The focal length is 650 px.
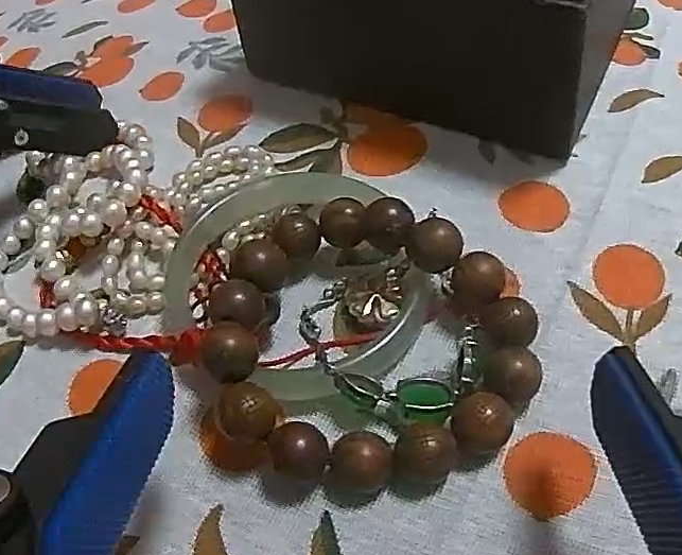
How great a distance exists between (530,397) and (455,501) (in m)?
0.029

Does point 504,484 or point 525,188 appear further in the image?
point 525,188

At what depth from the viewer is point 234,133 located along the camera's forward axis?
0.741 ft

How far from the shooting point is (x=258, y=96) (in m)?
0.239

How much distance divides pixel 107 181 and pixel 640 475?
0.610 feet

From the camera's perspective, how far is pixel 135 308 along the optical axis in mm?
181

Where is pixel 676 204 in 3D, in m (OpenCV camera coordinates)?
(0.102, -0.020, 0.180)

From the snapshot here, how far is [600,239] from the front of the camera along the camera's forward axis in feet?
0.577

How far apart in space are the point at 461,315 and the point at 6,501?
11.8 cm

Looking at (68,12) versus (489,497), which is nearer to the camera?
(489,497)

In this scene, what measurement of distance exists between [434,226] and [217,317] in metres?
0.057

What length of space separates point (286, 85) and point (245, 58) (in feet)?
0.067

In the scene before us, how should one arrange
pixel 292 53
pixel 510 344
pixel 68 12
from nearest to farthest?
1. pixel 510 344
2. pixel 292 53
3. pixel 68 12

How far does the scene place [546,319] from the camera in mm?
162

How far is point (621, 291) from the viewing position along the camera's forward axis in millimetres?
164

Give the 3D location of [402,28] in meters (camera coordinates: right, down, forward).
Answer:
(0.019, -0.076, 0.189)

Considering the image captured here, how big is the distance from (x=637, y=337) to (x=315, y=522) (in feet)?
0.298

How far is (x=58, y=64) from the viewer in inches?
11.03

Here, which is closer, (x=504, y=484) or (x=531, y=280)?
(x=504, y=484)

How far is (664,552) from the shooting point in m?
0.082

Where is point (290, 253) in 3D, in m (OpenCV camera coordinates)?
(-0.014, -0.006, 0.176)

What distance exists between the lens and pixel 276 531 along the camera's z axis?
13.8 cm

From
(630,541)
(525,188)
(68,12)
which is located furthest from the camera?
(68,12)
